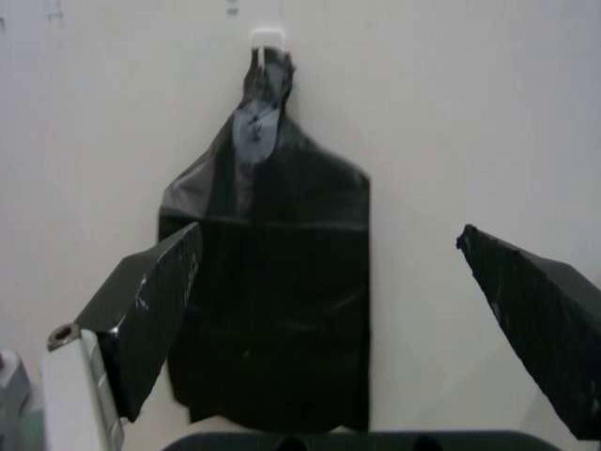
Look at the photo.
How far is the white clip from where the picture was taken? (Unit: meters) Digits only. 0.431
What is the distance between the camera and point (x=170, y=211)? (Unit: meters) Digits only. 0.438
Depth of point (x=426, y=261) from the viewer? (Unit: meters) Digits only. 0.448
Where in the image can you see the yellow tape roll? Not in this picture.
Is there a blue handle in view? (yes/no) No.
